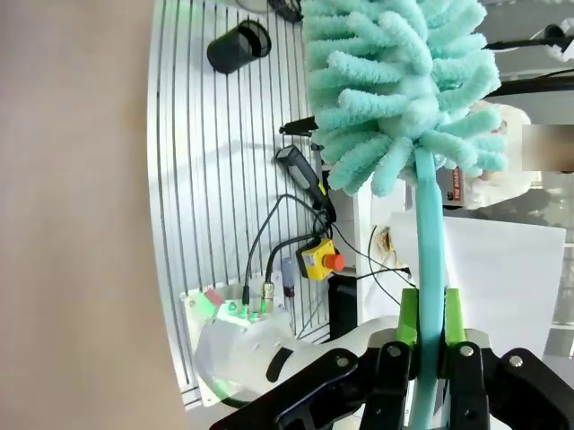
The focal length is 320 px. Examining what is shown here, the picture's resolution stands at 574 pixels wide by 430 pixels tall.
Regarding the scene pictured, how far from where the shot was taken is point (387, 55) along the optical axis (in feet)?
0.382

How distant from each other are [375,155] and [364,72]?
0.115 ft

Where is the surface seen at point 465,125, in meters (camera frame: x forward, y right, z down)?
(0.120, 0.074, -0.045)

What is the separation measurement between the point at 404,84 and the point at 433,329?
97 millimetres

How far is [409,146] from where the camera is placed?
0.401 ft

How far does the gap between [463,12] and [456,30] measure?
0.036ft

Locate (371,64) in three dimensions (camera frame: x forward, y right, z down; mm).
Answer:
(115, 31, -67)

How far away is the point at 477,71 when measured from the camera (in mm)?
112

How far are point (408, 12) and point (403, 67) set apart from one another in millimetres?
27

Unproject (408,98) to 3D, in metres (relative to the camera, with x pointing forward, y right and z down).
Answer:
(0.117, 0.046, -0.054)

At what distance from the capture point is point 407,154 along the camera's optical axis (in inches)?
4.83

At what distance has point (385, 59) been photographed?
118 millimetres

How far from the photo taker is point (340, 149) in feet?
0.468

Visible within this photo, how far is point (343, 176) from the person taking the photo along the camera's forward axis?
14.0 centimetres

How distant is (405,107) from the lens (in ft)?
0.380

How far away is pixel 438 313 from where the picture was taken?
11.3 centimetres
